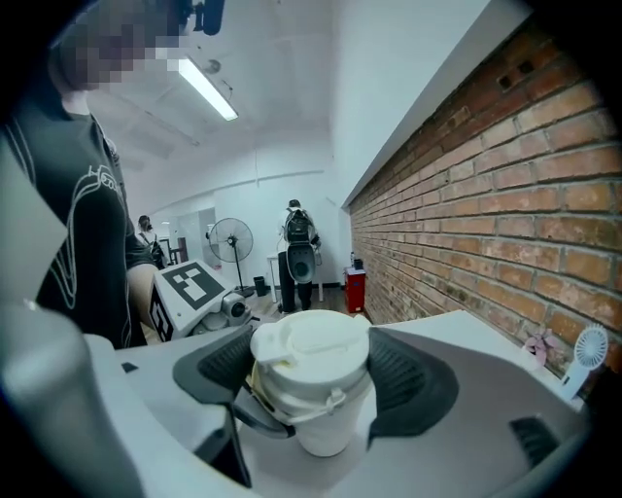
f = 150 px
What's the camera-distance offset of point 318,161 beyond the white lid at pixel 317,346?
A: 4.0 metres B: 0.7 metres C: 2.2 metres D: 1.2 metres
C
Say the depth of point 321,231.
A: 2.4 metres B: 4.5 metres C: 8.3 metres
A
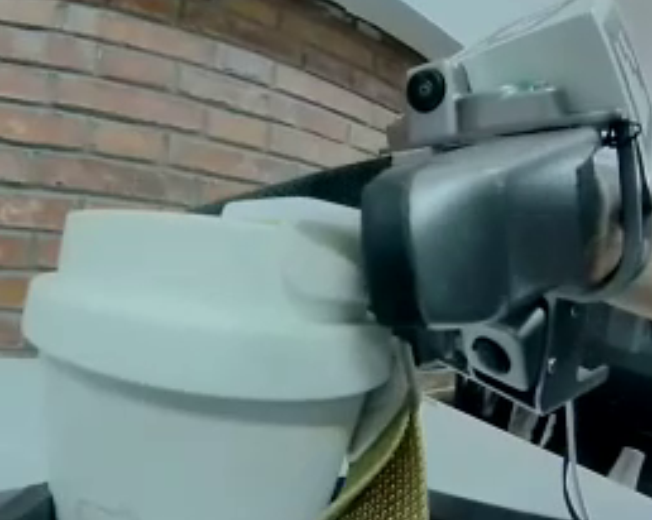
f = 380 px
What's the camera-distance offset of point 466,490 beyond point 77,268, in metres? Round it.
0.3 metres.
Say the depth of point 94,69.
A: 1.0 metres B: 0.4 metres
B
